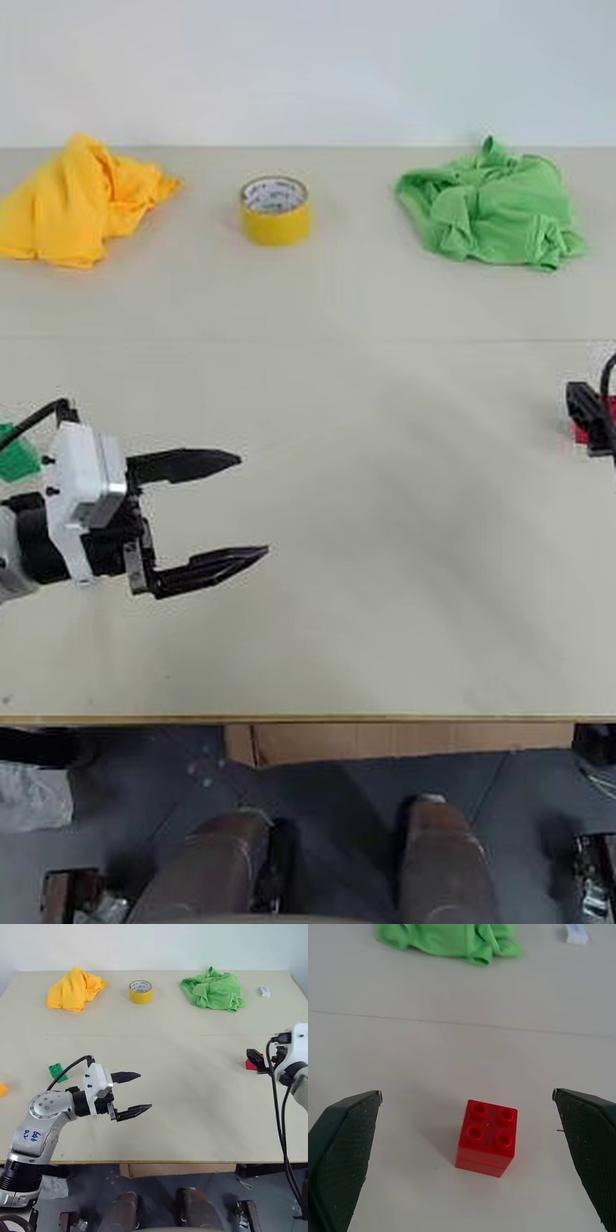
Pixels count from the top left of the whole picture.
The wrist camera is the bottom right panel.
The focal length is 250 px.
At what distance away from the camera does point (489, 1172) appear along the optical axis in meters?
0.168

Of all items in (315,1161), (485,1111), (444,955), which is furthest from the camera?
(444,955)

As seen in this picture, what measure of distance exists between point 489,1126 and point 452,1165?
0.042 m

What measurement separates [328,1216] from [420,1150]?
12.0cm

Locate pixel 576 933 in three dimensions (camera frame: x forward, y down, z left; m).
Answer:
(0.430, -0.246, -0.195)

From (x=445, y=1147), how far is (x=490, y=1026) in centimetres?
14.8

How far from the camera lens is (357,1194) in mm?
76

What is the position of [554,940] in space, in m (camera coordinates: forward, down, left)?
(0.430, -0.234, -0.157)

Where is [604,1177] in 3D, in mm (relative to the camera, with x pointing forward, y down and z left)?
(71, 28, -40)

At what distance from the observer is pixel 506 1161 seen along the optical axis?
0.151 metres

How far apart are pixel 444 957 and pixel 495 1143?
31.1cm

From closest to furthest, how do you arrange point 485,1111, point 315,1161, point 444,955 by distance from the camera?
point 315,1161, point 485,1111, point 444,955

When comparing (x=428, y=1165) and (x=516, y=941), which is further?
(x=516, y=941)

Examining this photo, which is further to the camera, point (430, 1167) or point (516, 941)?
point (516, 941)

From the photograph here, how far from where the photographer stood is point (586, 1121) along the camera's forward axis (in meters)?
0.081

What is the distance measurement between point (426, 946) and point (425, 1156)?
30.5 cm

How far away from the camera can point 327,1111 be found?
73 mm

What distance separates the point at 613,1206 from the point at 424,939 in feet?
1.272

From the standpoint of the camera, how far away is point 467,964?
1.183 feet

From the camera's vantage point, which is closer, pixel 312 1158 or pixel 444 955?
pixel 312 1158

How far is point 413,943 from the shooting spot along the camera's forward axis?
358 millimetres

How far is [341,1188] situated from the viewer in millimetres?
65

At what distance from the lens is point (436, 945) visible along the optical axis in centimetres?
35.7
